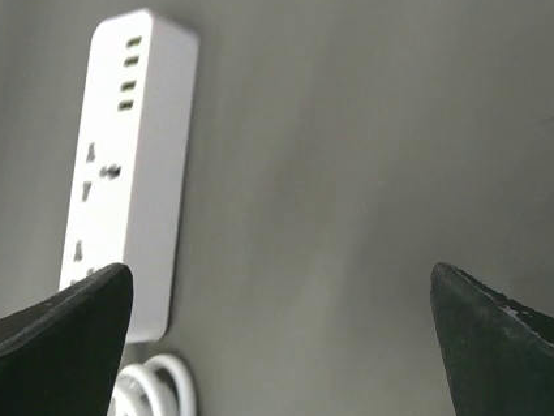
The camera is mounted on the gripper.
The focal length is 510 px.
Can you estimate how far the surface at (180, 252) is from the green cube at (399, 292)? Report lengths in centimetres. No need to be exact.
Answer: I can't find the green cube in this picture.
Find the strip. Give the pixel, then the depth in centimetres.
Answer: (132, 170), 23 centimetres
